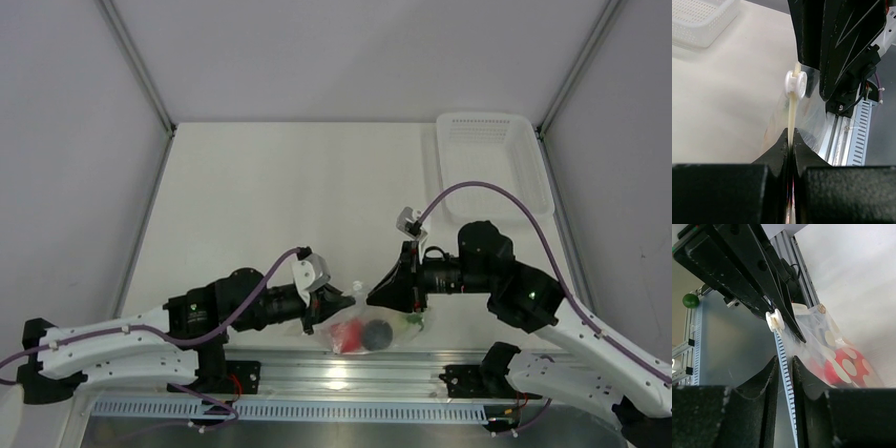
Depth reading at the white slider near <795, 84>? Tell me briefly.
4 in or so.
